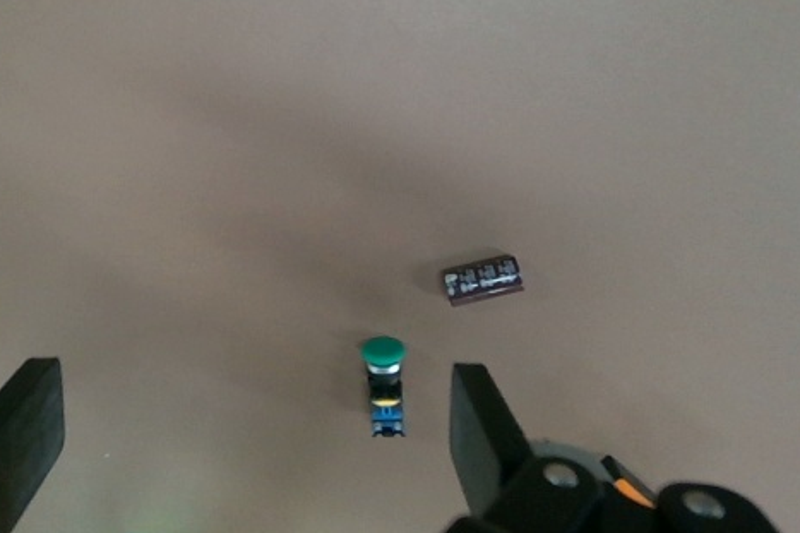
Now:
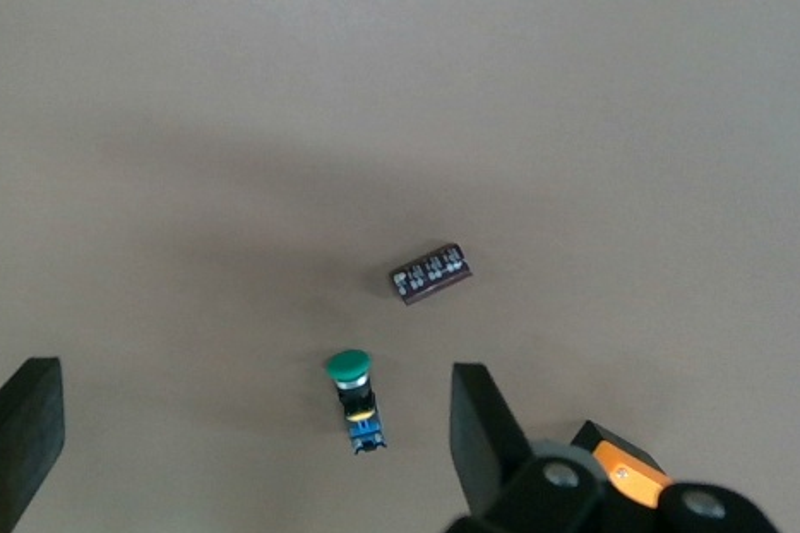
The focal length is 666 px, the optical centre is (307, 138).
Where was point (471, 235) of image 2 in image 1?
[531, 250]
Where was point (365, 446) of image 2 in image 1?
[384, 431]
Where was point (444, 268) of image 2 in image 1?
[497, 277]
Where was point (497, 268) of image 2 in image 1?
[550, 288]
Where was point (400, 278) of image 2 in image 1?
[450, 278]
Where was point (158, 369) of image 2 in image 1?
[200, 317]
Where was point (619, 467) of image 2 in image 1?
hidden
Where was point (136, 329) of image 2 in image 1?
[186, 276]
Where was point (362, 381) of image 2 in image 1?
[393, 369]
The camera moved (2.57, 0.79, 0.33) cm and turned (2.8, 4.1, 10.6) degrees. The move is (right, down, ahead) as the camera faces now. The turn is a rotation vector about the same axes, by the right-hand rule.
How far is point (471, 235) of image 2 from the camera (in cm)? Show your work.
In image 1: (531, 250)
Lens distortion: small
With the camera's turn undone = (531, 250) rotated by (-2.8, -4.1, -10.6) degrees = (500, 242)
Parallax in x = 500 - 471 = 29 px
Pixels from centre = 500 - 307 = 193 px
Depth = (focal length * move right - pixels from centre * move ahead) / parallax = (666 * 2.57 - 193 * 0.33) / 29 = (1711.62 - 63.69) / 29 = 1647.93 / 29 = 56.8 cm
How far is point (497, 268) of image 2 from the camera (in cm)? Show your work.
In image 1: (550, 288)
Lens distortion: small
With the camera's turn undone = (550, 288) rotated by (-2.8, -4.1, -10.6) degrees = (526, 276)
Parallax in x = 526 - 497 = 29 px
Pixels from centre = 526 - 307 = 219 px
Depth = (focal length * move right - pixels from centre * move ahead) / parallax = (666 * 2.57 - 219 * 0.33) / 29 = (1711.62 - 72.27) / 29 = 1639.35 / 29 = 56.5 cm
